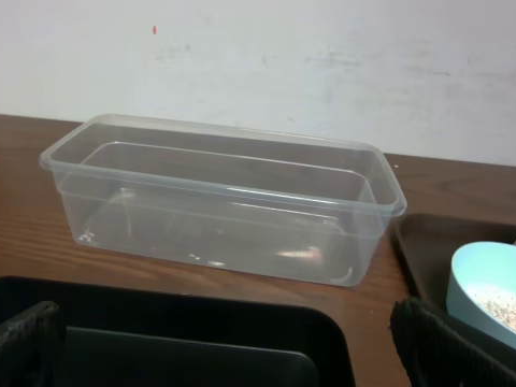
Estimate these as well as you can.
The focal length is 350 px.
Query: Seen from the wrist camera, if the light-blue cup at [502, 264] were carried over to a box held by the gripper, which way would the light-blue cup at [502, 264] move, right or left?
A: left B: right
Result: A
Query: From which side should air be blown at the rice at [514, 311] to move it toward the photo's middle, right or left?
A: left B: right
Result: B
